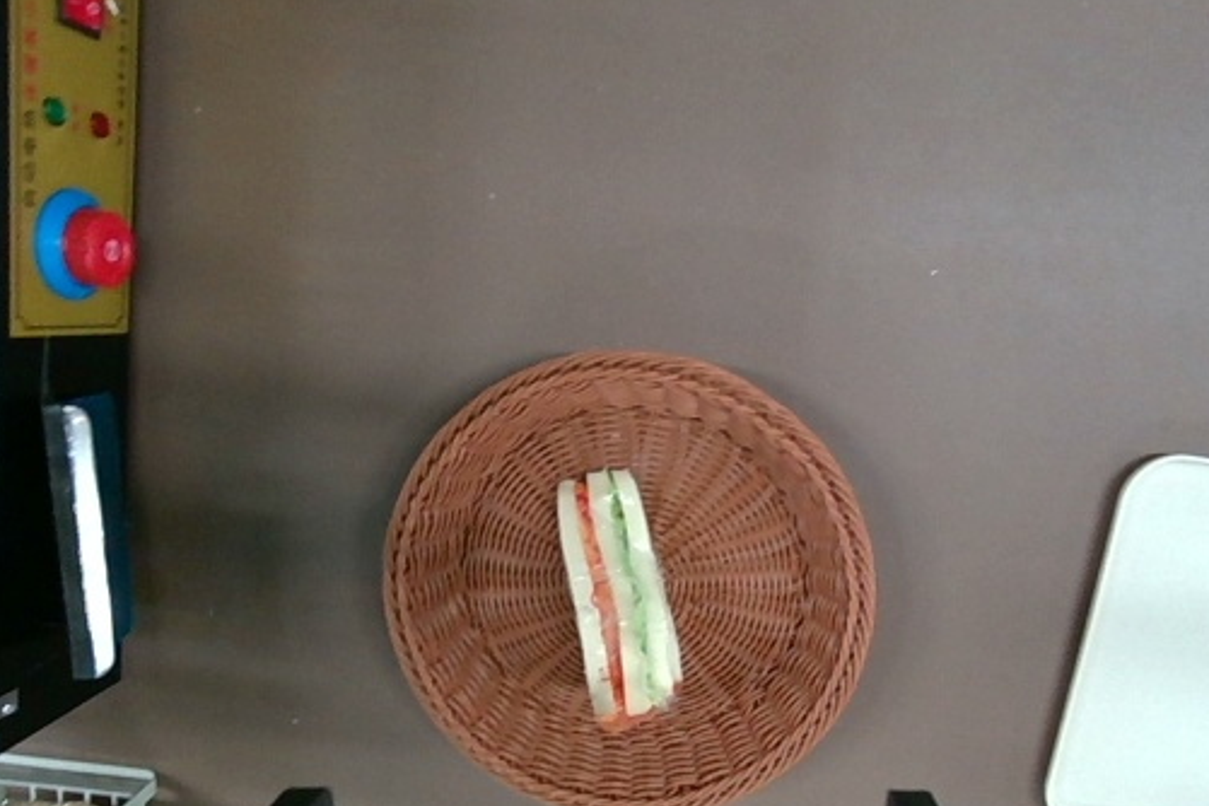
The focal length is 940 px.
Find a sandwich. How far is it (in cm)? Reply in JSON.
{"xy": [614, 597], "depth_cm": 52.2}
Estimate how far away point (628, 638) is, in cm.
51.1
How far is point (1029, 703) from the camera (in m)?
0.62
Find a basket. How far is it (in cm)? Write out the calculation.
Location: (452, 640)
Opposite edges: (384, 585), (874, 585)
Size in the image = 874 - 384 = 490 px
Real size ~ 29.4 cm
Distance = focal length * real size / size in the image = 940 * 29.4 / 490 = 56.4 cm
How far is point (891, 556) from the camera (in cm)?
60.1
